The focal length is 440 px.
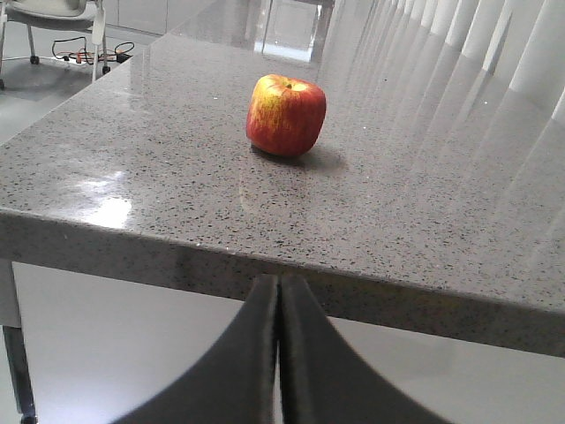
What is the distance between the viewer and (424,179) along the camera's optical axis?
407 millimetres

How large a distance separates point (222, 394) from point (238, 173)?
0.946ft

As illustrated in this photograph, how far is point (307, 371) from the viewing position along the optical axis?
0.072 m

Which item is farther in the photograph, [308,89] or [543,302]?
[308,89]

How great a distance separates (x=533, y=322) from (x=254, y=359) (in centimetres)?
26.2

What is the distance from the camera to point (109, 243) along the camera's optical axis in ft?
0.857

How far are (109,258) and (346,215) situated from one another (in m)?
0.165

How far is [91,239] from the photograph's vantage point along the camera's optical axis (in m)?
0.261

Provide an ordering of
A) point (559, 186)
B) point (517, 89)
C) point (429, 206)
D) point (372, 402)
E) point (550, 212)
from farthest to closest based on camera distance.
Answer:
point (517, 89) → point (559, 186) → point (550, 212) → point (429, 206) → point (372, 402)

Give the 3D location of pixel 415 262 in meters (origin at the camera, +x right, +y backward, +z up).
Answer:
(0.088, -0.287, -0.043)

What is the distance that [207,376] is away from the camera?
0.071 m

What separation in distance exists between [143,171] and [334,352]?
0.272 m

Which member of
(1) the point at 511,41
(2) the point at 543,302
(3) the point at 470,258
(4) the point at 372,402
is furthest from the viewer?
(1) the point at 511,41

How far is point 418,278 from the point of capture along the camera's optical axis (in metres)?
0.273

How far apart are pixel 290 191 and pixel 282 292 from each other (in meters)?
0.236

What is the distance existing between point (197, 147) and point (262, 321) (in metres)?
0.300

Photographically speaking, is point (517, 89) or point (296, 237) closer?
point (296, 237)

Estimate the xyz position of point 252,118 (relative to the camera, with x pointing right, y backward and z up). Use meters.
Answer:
(-0.024, -0.374, 0.068)

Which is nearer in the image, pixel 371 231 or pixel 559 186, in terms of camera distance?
pixel 371 231

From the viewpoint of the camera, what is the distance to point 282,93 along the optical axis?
1.172ft

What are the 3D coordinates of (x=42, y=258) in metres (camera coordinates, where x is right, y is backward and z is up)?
(-0.145, -0.268, -0.037)

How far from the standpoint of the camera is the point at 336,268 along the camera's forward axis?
266mm

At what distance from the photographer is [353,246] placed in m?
0.290
